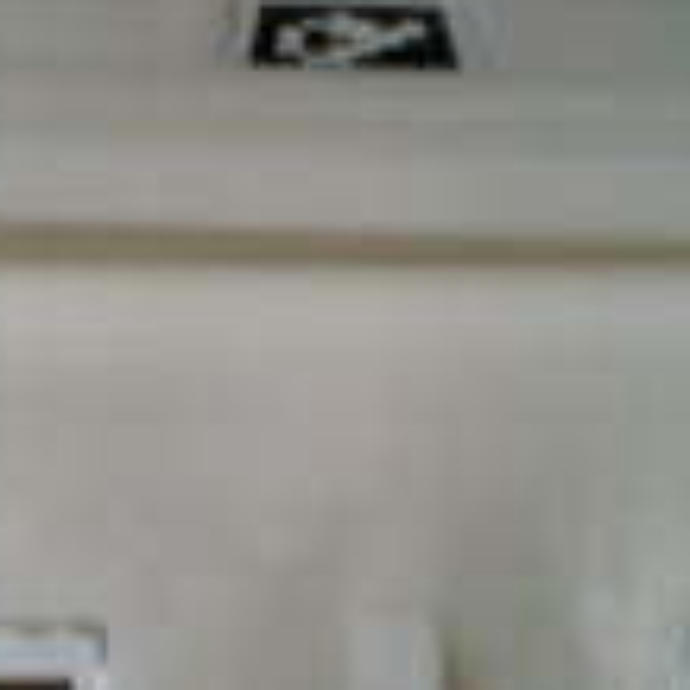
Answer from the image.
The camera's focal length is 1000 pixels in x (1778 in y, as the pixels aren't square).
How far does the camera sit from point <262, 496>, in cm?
10.4
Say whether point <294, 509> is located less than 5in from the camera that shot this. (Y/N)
Y
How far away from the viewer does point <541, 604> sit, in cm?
10.8
